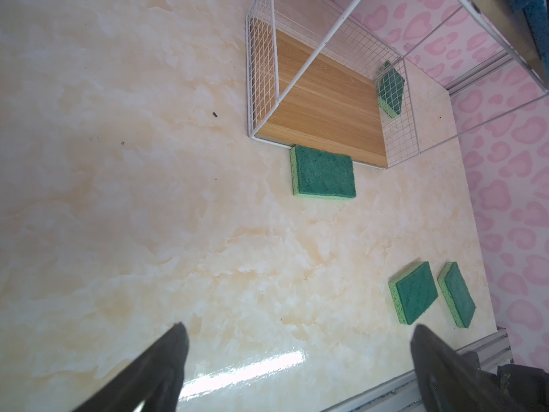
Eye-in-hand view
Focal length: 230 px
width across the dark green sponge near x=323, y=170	7 cm
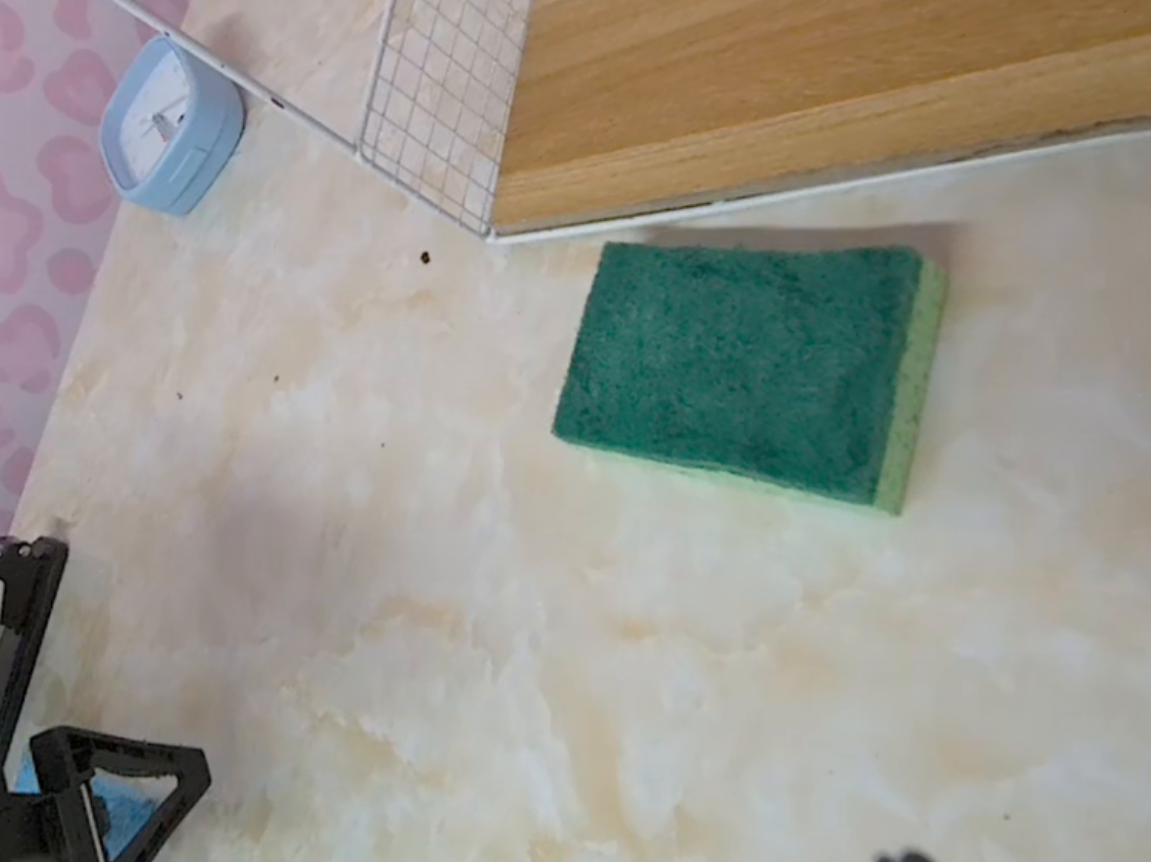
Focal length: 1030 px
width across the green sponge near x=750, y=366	7 cm
